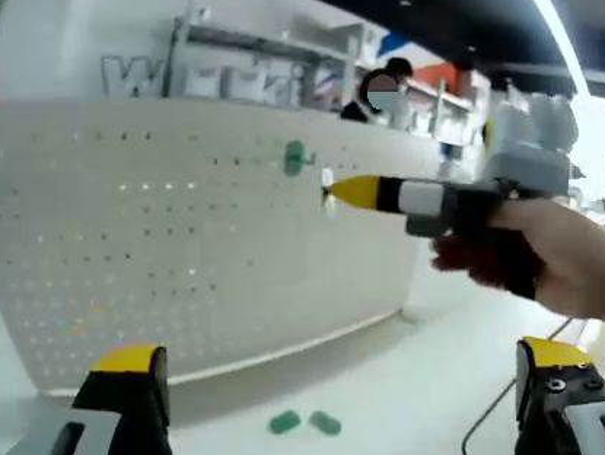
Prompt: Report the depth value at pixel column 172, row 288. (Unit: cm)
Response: Approximately 34.6 centimeters.

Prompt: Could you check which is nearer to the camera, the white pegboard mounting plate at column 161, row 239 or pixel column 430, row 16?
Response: The white pegboard mounting plate at column 161, row 239.

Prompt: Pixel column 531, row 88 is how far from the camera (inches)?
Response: Approximately 158.6 inches.

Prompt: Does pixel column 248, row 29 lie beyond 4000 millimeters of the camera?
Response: No.

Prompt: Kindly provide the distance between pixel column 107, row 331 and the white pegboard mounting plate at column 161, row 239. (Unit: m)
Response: Approximately 0.143 meters.

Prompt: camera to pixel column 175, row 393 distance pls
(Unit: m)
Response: Approximately 0.368 meters.

